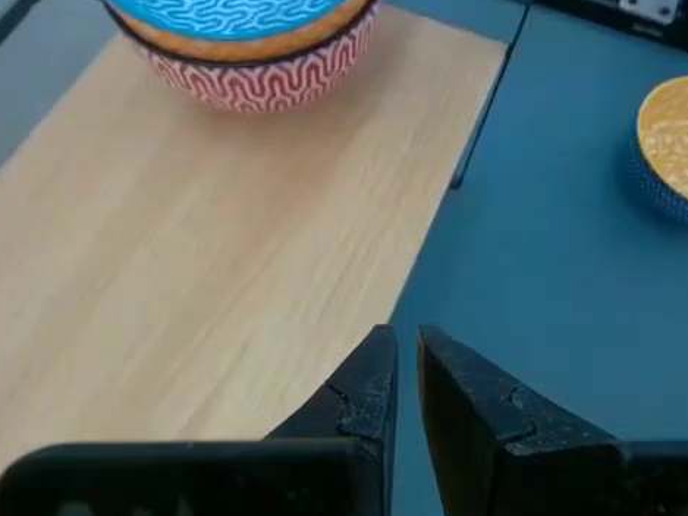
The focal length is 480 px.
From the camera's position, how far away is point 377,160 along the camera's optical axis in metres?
0.236

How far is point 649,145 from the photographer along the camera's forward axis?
39.6 centimetres

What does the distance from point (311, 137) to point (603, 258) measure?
0.272m

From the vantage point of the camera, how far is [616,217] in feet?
1.276

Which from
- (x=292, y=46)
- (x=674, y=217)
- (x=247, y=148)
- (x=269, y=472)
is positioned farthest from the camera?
(x=674, y=217)

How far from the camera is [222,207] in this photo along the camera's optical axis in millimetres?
224

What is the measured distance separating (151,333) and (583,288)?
1.041 ft

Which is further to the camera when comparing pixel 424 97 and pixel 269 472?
pixel 424 97

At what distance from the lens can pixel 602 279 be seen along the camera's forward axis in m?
0.369

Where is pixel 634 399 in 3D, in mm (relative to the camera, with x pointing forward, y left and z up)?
(334, -212, -103)

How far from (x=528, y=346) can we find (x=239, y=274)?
238 mm

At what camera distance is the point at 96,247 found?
213 millimetres

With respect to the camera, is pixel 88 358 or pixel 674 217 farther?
pixel 674 217

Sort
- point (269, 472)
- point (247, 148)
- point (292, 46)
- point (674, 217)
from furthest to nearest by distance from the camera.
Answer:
point (674, 217) → point (247, 148) → point (292, 46) → point (269, 472)

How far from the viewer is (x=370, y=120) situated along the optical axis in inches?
9.58

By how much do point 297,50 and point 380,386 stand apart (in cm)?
14.9

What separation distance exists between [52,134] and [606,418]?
385 mm

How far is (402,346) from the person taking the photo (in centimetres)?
35.4

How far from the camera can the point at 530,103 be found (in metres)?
0.436

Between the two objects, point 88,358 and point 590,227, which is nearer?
point 88,358

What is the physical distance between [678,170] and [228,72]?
0.394 m

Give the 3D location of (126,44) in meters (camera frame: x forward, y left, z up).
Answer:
(0.257, 0.115, 0.114)

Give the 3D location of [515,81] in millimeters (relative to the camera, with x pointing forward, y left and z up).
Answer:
(447, -164, 168)
